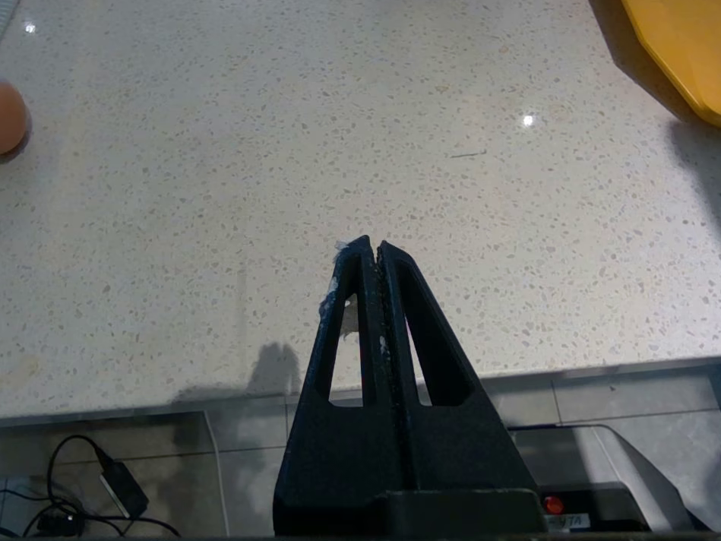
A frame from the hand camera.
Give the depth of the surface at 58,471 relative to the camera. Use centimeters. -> about 102.9 cm
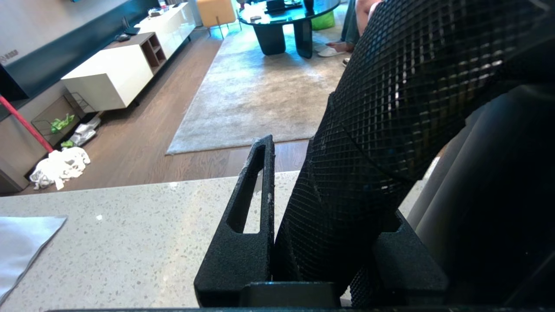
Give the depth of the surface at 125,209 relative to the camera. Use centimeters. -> about 34.2 cm
